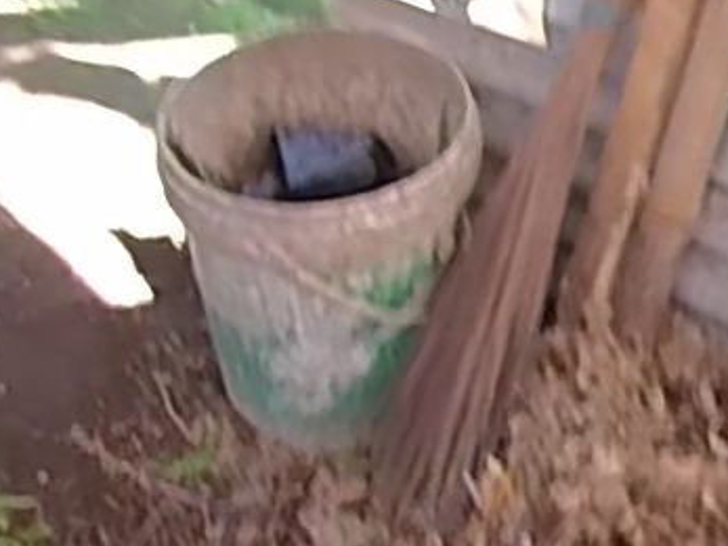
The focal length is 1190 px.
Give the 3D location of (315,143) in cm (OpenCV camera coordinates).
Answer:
(-4.9, -12.9, 118.5)

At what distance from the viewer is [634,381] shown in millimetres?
1151

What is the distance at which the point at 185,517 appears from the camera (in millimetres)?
1175

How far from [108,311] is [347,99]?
0.406 meters

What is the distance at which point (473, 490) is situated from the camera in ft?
3.485

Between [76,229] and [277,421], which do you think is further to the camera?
[76,229]

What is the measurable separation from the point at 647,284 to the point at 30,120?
39.67 inches

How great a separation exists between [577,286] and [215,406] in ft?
1.347

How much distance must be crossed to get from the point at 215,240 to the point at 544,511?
14.44 inches

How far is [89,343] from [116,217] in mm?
390

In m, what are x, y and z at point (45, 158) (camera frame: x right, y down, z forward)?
(-0.477, -0.171, 1.757)

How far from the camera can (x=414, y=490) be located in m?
1.100

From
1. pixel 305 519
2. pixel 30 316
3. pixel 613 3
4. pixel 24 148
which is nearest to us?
pixel 613 3

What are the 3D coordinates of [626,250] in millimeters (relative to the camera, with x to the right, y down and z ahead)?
(252, -22, 1161)

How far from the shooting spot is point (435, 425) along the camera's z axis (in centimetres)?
109.7

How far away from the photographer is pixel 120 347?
4.644 ft

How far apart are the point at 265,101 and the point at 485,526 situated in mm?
475

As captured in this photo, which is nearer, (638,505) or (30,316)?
(638,505)

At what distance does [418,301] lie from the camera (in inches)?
44.35

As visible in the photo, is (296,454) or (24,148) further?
(24,148)

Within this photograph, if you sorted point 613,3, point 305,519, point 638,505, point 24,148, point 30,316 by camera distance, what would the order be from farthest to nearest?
point 24,148, point 30,316, point 305,519, point 613,3, point 638,505

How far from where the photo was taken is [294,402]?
1.187m

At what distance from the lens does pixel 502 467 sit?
1.055 meters
